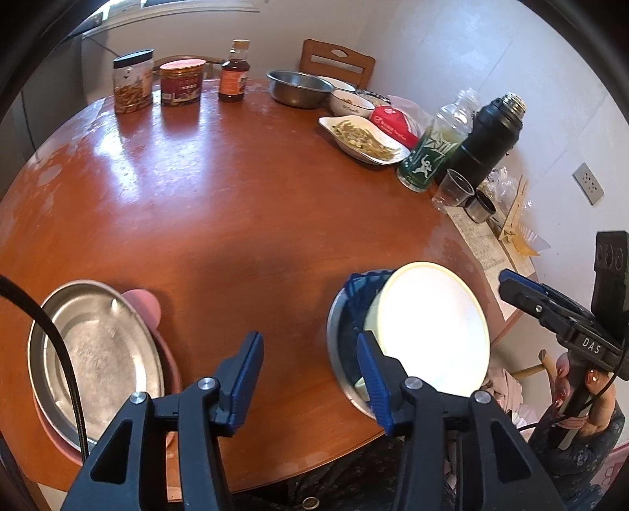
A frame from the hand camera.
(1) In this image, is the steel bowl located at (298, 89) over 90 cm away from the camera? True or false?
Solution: false
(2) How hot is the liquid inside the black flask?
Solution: I can't tell the temperature of anything inside the flask from a photo.
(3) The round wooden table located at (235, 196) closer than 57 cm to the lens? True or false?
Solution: true
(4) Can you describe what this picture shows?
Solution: A round, reddish-brown wooden table holds jars, bottles, bowls, a dish of food and metal pans, with black and blue gripper jaws in the foreground and a person's hand holding another black device at the right.
